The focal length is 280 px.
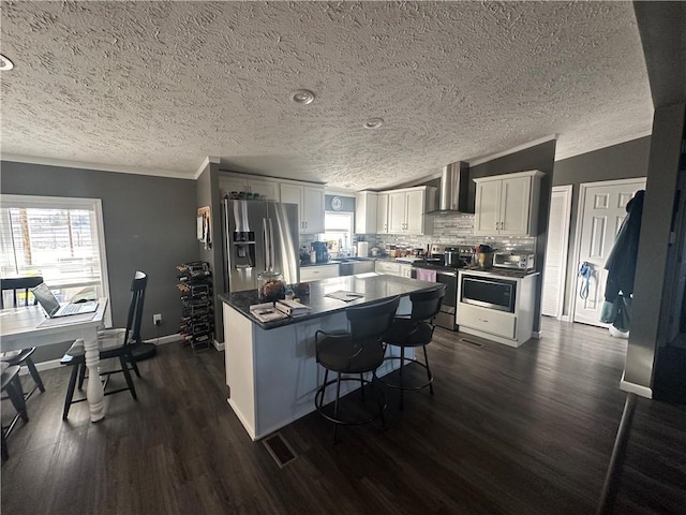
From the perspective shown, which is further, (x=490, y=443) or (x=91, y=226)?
(x=91, y=226)

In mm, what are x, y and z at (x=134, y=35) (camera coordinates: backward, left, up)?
(-1330, 1005, 1067)

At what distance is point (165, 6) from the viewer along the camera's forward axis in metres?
1.20

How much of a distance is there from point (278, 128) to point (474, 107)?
186 centimetres

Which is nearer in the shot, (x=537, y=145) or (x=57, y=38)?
(x=57, y=38)

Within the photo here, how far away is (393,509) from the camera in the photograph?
1475mm

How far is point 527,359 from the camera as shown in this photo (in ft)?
10.5

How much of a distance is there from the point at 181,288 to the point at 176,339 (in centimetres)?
79

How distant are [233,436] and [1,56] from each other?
251 centimetres

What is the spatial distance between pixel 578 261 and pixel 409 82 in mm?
4242

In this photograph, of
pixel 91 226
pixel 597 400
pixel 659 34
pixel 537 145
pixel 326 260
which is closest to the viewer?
pixel 659 34

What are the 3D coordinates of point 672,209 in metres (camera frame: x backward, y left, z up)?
(-2.25, -2.69, 0.39)

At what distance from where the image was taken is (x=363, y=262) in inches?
213

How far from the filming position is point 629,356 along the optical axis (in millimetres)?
2533

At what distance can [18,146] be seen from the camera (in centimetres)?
248

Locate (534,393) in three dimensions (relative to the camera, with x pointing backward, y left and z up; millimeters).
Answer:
(-2545, -1765, -1251)

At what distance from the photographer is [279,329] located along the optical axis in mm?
2021

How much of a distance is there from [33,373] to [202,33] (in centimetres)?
322

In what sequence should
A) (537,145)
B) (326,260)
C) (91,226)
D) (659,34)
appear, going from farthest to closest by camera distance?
(326,260)
(537,145)
(91,226)
(659,34)

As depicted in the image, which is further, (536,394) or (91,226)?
(91,226)

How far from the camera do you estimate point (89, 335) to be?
2021mm

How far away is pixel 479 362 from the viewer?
314 centimetres

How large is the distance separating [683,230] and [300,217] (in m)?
4.27
